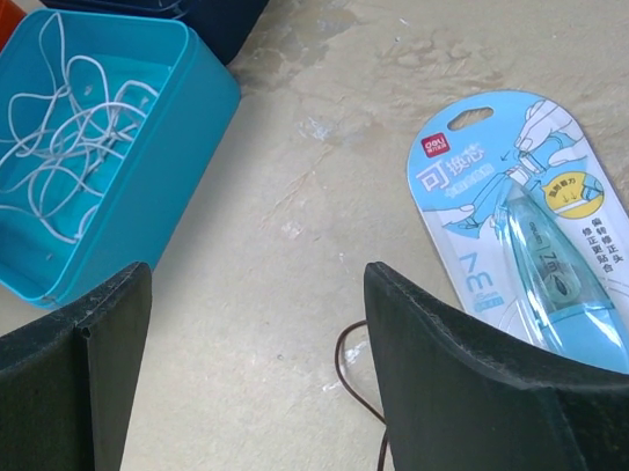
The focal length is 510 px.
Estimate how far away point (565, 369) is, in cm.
7.0
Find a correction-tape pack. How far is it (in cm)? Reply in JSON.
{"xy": [554, 273], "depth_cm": 19.7}
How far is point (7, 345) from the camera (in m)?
0.086
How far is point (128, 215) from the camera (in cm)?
28.1
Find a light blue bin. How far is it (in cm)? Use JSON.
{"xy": [152, 48], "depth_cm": 35.3}
